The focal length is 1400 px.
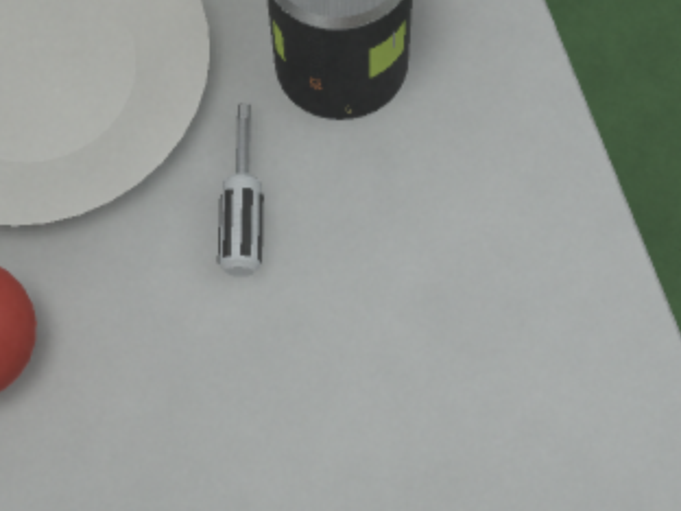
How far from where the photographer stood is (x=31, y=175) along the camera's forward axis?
761mm

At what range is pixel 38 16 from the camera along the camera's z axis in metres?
0.80

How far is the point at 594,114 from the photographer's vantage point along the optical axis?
5.293ft

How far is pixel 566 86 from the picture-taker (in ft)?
2.58

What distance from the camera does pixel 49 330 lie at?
738 millimetres

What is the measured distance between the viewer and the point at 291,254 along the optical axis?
0.75 metres
